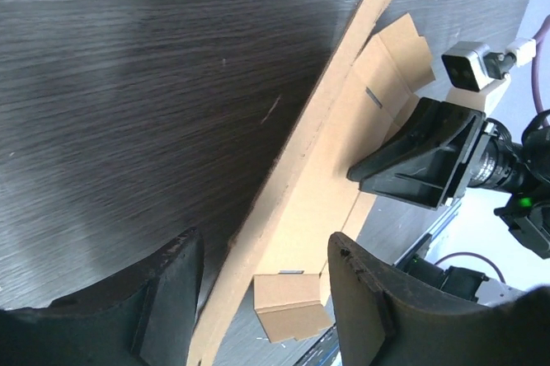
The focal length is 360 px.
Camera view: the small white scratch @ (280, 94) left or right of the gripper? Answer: right
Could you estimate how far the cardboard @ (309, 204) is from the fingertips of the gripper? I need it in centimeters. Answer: 19.6
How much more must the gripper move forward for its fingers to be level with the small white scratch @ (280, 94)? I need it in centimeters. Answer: 13.3
